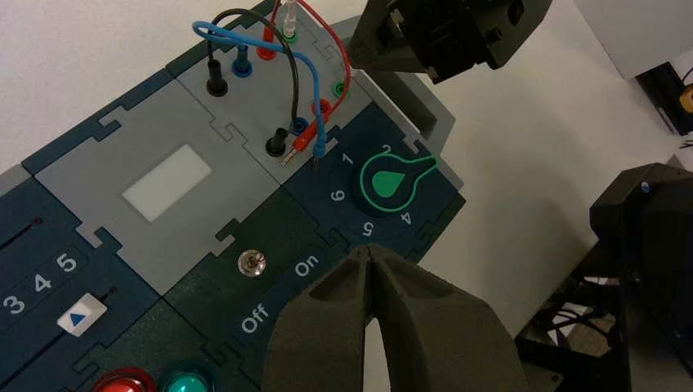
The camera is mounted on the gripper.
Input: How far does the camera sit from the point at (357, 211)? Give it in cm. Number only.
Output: 25.3
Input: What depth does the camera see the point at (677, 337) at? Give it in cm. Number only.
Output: 30.0
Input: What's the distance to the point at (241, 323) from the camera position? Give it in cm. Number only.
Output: 21.7
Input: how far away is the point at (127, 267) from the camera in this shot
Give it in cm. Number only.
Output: 20.4
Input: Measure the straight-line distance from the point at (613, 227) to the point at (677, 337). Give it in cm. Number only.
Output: 10.4
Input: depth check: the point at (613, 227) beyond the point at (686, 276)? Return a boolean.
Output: True
